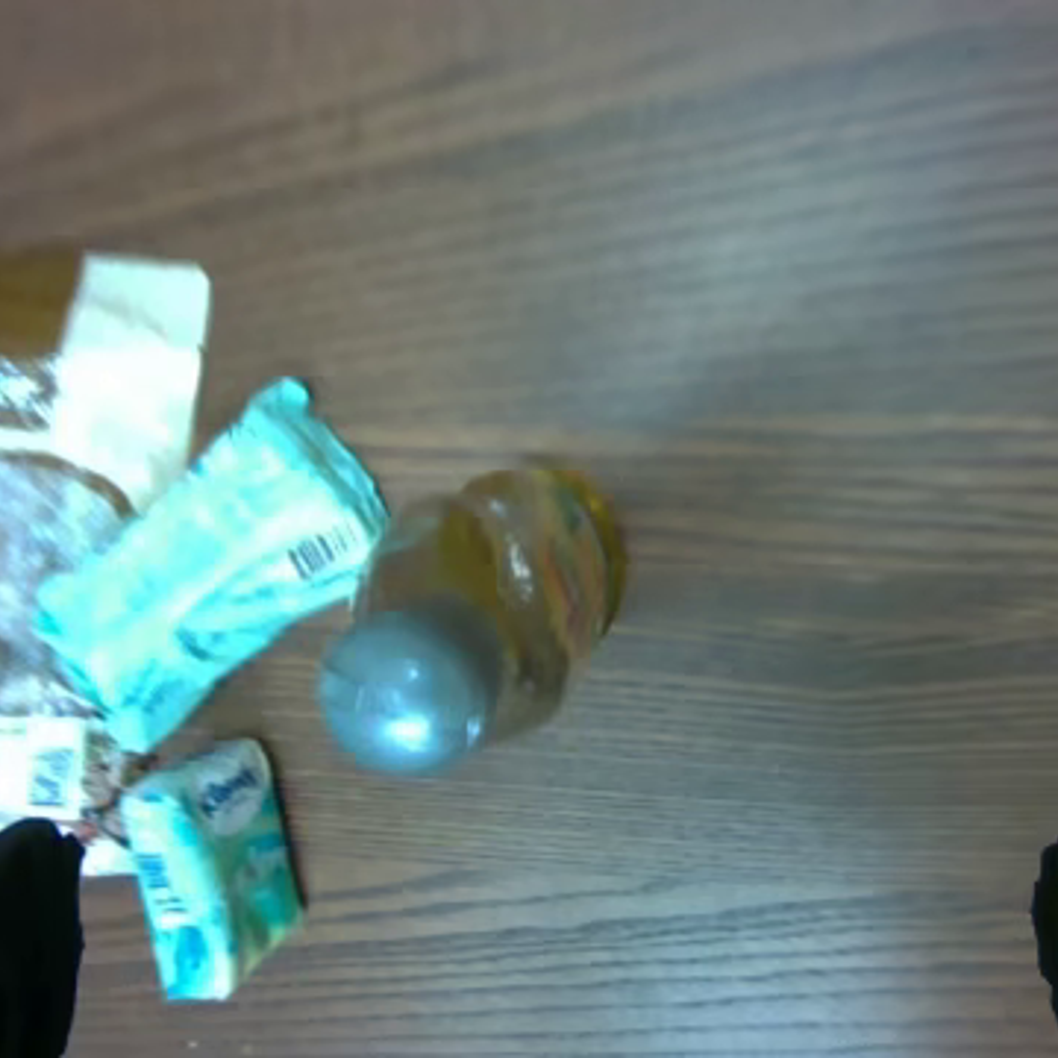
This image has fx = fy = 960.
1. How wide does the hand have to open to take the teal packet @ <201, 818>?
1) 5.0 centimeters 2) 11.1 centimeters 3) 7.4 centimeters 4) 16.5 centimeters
1
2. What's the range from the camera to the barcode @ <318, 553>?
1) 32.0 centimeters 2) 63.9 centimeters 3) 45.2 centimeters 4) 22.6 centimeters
1
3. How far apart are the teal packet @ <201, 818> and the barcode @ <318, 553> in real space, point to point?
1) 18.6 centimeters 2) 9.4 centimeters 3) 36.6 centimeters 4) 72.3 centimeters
2
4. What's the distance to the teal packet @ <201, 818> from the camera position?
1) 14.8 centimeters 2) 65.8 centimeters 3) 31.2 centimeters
3
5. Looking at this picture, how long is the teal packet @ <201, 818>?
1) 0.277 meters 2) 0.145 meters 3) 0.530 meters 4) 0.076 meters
4
